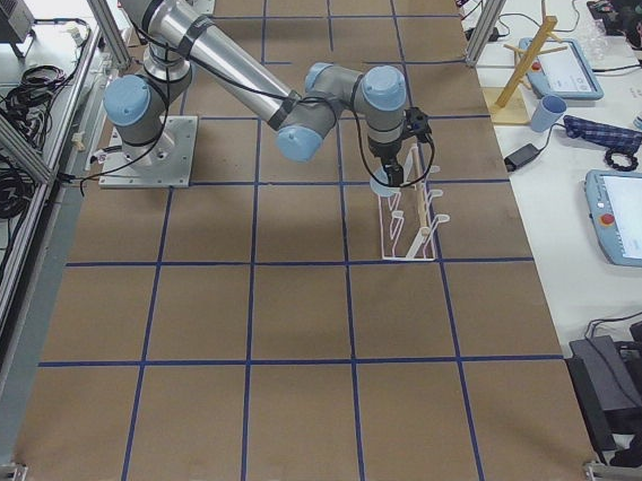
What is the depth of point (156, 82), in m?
1.067
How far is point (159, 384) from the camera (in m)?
0.925
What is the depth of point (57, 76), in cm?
229.6
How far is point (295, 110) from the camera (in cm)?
73.6
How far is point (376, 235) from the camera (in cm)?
109.7
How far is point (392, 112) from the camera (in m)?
0.773
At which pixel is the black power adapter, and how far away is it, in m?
(520, 157), 1.283 m
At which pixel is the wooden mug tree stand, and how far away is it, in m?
(510, 104), 1.401 m
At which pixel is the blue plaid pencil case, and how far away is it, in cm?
(582, 130), 131.4 cm
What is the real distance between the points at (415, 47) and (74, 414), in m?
1.445
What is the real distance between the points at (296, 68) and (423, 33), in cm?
48.7
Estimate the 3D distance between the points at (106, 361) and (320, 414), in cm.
49.3
